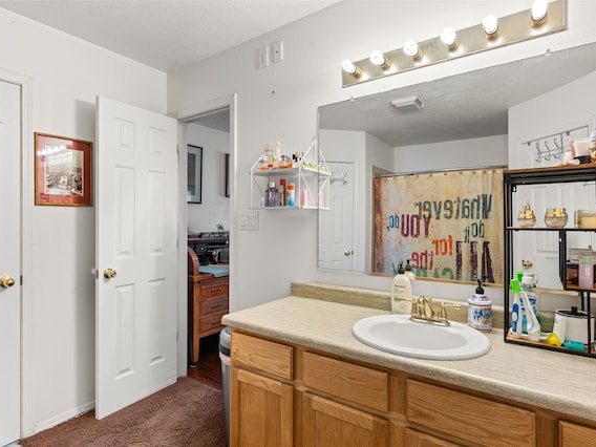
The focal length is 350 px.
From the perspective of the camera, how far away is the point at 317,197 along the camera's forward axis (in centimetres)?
199

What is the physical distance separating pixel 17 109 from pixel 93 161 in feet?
1.63

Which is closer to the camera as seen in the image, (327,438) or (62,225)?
(327,438)

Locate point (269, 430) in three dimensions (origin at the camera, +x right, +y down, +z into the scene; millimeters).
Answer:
(-120, 859, 1453)

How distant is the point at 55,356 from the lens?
219 centimetres

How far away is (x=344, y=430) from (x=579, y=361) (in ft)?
2.58

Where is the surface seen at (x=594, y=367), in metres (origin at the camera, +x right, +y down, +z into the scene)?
(0.88, 0.43, 1.06)

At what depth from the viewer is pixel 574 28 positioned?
4.39 ft

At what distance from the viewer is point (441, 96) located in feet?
5.31

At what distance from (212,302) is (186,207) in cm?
97

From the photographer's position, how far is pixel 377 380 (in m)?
1.18

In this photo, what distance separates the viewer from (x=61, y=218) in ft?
7.28

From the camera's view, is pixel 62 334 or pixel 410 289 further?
pixel 62 334

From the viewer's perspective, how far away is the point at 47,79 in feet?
7.06

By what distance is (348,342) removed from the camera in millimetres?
1270

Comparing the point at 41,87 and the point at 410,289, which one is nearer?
the point at 410,289

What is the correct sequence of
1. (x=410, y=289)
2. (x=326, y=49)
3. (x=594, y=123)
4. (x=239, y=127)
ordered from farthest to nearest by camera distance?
(x=239, y=127), (x=326, y=49), (x=410, y=289), (x=594, y=123)

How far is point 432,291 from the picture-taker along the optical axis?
5.43 feet

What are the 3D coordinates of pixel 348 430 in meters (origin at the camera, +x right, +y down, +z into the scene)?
(0.18, 0.73, 1.24)

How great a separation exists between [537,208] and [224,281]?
267 cm

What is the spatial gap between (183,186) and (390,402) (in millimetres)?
2308

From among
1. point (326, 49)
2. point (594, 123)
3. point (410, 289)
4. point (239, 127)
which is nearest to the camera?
point (594, 123)

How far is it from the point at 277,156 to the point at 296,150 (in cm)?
12
